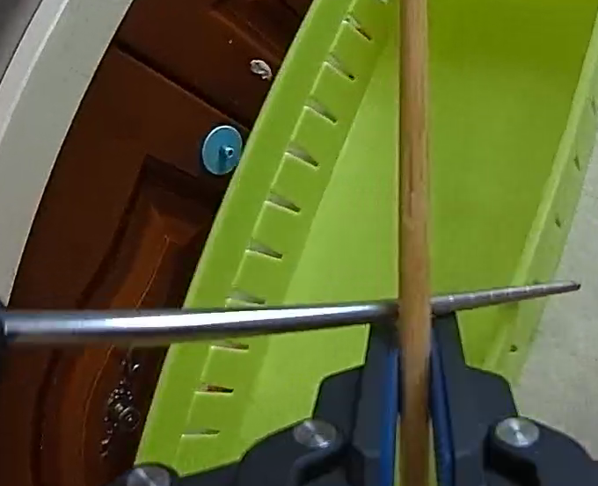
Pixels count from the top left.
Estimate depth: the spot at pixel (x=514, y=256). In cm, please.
17.3
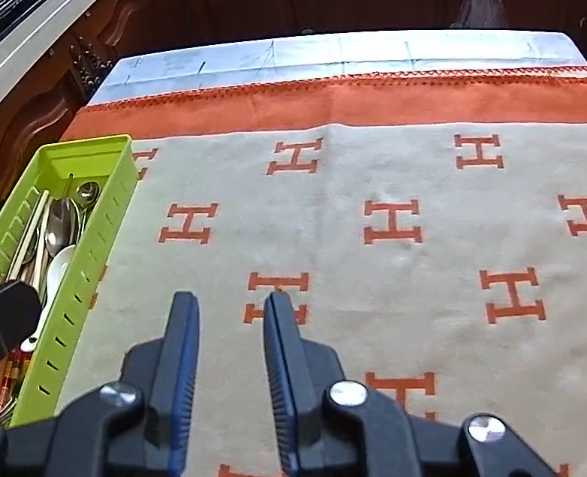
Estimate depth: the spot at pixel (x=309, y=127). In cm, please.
44.7
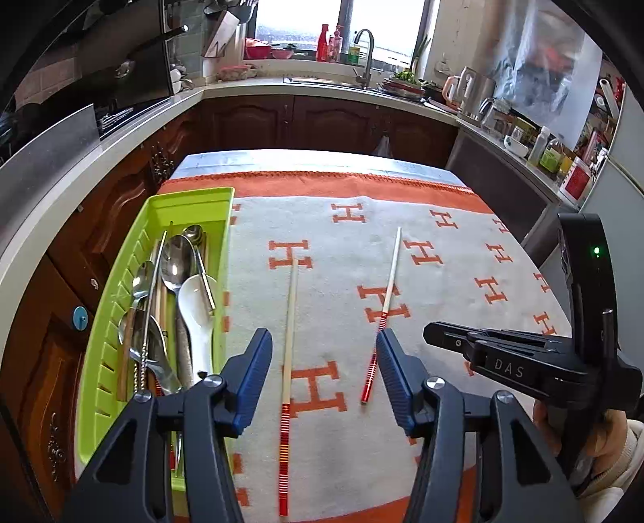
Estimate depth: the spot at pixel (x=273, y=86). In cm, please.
69.8
